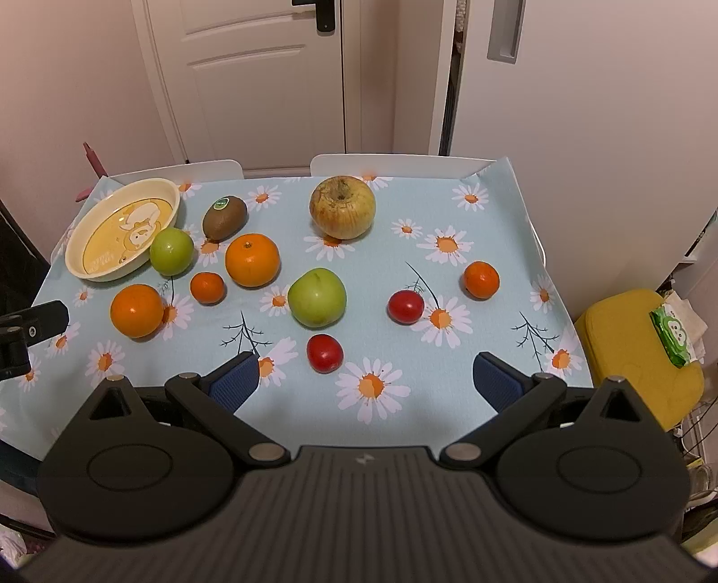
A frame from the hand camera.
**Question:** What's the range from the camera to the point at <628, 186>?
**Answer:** about 20.4 inches

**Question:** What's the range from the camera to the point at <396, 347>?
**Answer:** about 11.7 inches

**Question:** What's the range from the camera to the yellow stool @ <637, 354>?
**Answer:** about 23.8 inches

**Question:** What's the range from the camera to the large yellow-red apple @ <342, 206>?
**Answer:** about 13.5 inches

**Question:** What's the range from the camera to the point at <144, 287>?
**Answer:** about 11.5 inches

